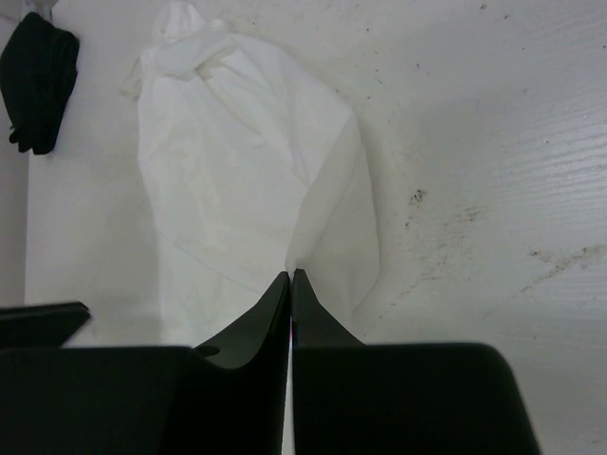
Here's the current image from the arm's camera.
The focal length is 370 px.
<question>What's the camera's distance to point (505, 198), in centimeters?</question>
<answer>~19.2 centimeters</answer>
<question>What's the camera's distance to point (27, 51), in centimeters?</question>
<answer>~56.1 centimeters</answer>
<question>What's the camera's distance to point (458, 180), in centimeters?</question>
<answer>~20.7 centimeters</answer>
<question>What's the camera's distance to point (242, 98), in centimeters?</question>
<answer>~30.0 centimeters</answer>
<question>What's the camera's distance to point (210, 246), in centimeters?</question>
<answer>~31.9 centimeters</answer>
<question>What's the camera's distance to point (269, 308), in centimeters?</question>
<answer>~10.4 centimeters</answer>
